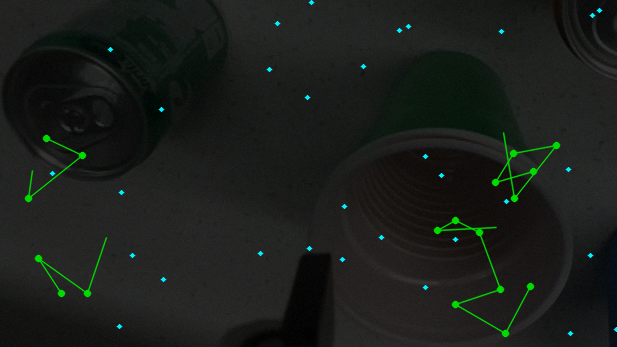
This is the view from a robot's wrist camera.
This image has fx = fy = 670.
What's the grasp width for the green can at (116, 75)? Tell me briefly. Roughly 5.9 centimetres.
